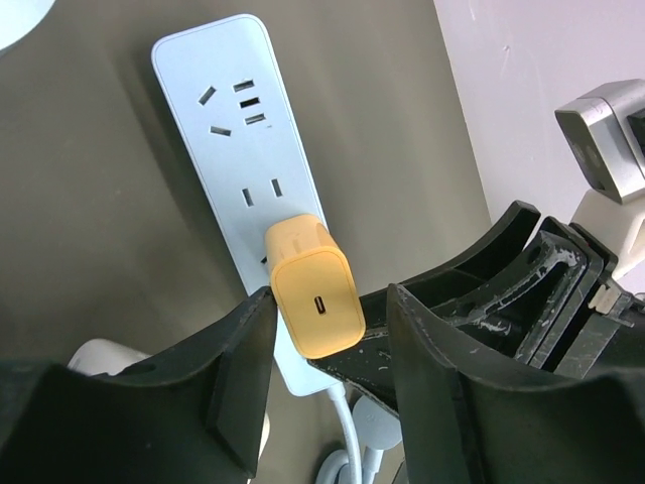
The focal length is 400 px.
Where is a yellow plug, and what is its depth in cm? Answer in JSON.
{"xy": [312, 281], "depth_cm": 13.6}
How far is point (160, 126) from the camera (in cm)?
16.2
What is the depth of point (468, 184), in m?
0.389
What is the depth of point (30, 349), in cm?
13.4
